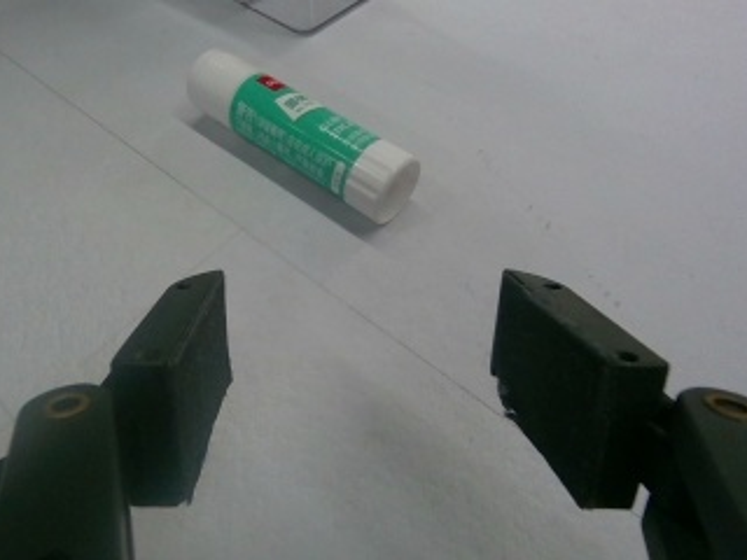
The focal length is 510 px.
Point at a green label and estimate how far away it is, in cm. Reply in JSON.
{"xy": [316, 141], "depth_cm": 17.3}
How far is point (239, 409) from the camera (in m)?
0.148
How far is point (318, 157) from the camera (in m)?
0.173
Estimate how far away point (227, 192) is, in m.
0.192
